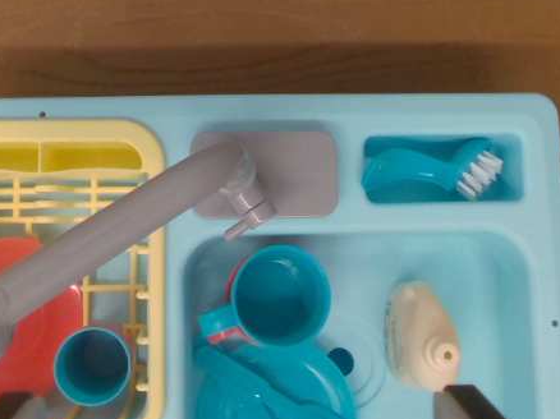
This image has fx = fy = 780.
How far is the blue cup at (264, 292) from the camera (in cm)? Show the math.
Actual size ≈ 5.5 cm
Edges: (264, 249), (264, 345)
Apparent size = 345 − 249 = 96 px
Depth = focal length × actual size / apparent size = 780 × 5.5 / 96 = 44.7 cm
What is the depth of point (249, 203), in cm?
40.2
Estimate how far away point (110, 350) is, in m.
0.468
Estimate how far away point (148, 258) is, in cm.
44.2
